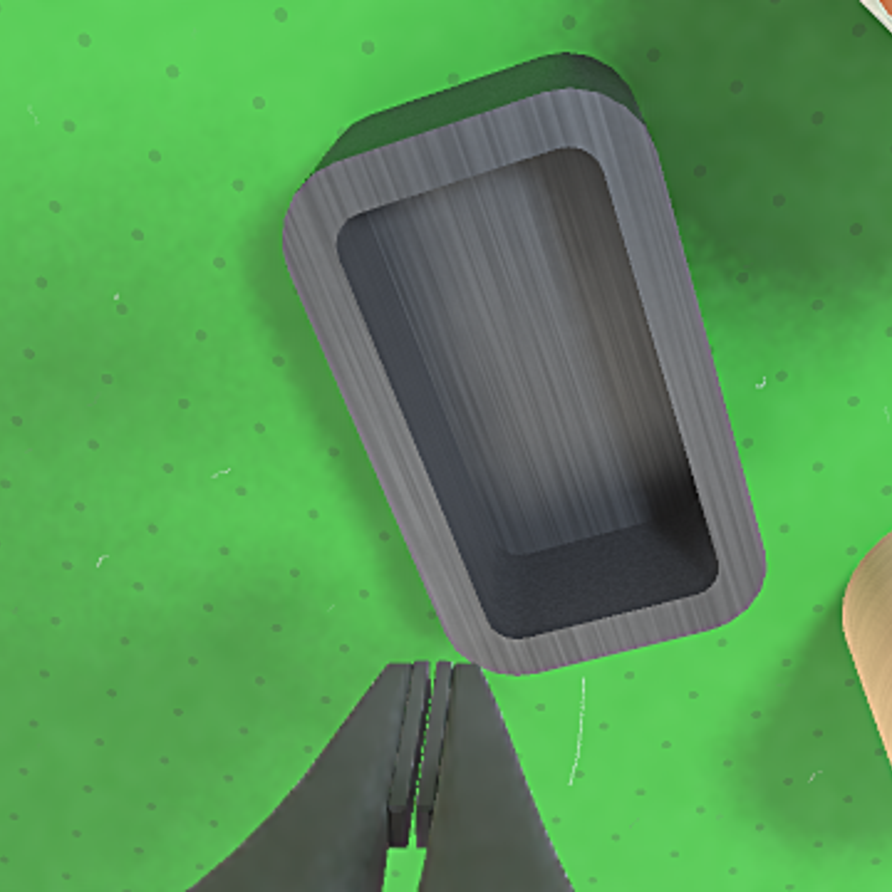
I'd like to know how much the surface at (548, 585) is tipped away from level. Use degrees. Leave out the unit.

90

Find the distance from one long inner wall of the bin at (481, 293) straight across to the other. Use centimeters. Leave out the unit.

4.0

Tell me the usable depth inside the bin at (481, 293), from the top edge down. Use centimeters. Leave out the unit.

2.7

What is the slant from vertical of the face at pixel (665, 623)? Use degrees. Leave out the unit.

90

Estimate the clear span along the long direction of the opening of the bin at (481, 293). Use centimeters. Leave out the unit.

7.7

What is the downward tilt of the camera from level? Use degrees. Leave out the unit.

63

